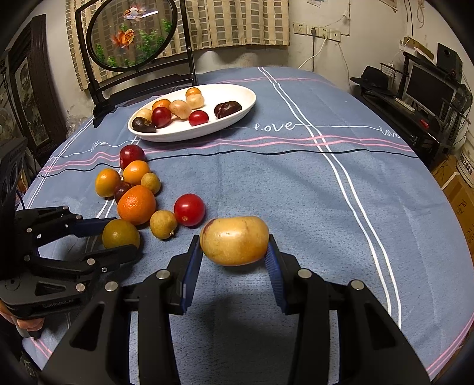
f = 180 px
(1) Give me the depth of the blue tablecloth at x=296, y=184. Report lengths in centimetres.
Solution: 19.3cm
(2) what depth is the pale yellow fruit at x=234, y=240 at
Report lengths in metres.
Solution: 0.101m
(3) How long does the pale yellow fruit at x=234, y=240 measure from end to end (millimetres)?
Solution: 42mm
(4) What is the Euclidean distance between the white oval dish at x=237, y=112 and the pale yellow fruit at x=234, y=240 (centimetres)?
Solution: 21.3cm
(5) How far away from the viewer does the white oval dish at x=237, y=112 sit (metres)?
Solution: 0.254m
